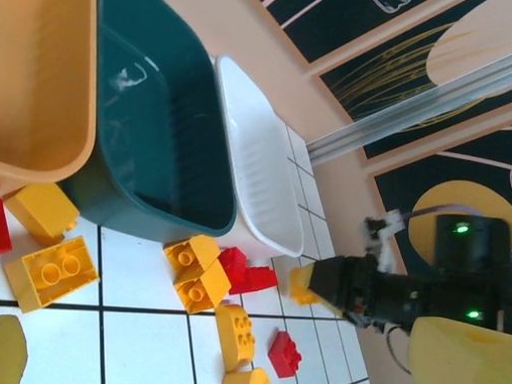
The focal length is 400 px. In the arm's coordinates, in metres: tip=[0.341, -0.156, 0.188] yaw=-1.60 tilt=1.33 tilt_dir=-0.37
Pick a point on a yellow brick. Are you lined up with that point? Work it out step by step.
Yellow brick: at (51, 271)
Where the gripper would land if lowered vertically: left of the picture
Error right in the picture ≈ 0.043 m
Error up in the picture ≈ 0.084 m
Picture right, in the arm's axes = (cos(yaw), sin(yaw)) = (cos(-1.60), sin(-1.60)) = (-0.029, -1.000)
Picture up, in the arm's axes = (-sin(yaw), cos(yaw)) = (1.000, -0.029)
Move = error right × picture right + error up × picture up = 0.043 × (-0.029, -1.000) + 0.084 × (1.000, -0.029) = (0.083, -0.045) m
New position = tip + move = (0.341, -0.156) + (0.083, -0.045) = (0.424, -0.201) m
Length of the move = √(0.083² + (-0.045)²) = 0.094 m
Lined up (within 0.02 m)? 0.094 ≥ 0.02, so no
